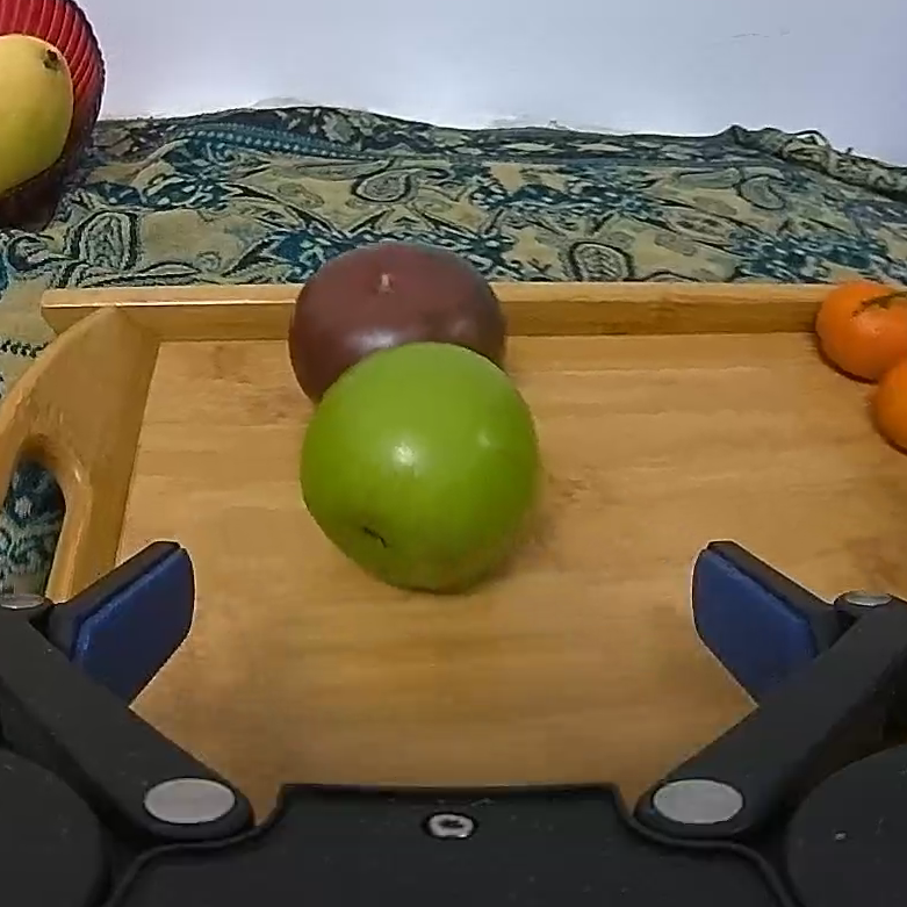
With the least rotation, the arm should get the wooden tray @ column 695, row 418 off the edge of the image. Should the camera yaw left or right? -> left
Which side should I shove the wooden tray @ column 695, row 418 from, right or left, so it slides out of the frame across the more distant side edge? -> right
